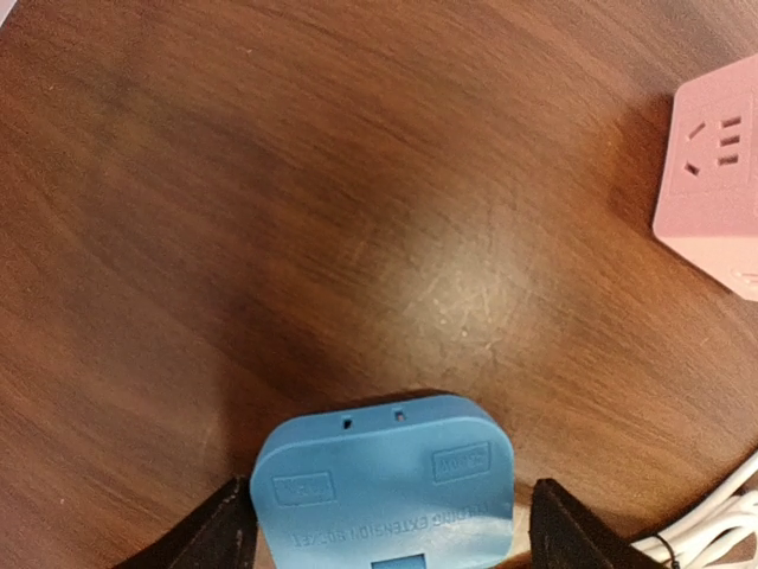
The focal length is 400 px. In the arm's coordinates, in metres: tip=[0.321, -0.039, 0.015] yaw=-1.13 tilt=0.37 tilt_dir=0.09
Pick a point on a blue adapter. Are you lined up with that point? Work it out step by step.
Blue adapter: at (385, 456)
Spot straight below the gripper: (393, 502)
Error right in the picture: about -0.002 m
Error up in the picture: about 0.017 m
Picture right, in the arm's axes = (cos(yaw), sin(yaw)) = (cos(-1.13), sin(-1.13)) = (0.427, -0.904)
Picture up, in the arm's axes = (-sin(yaw), cos(yaw)) = (0.904, 0.427)
Move = error right * picture right + error up * picture up = -0.002 * (0.427, -0.904) + 0.017 * (0.904, 0.427) = (0.015, 0.009) m
Target = tip + move = (0.321, -0.039) + (0.015, 0.009) = (0.336, -0.030) m
Length of the move = sqrt(0.015^2 + 0.009^2) = 0.017 m
Lined up (within 0.02 m)? 0.017 < 0.02, so yes
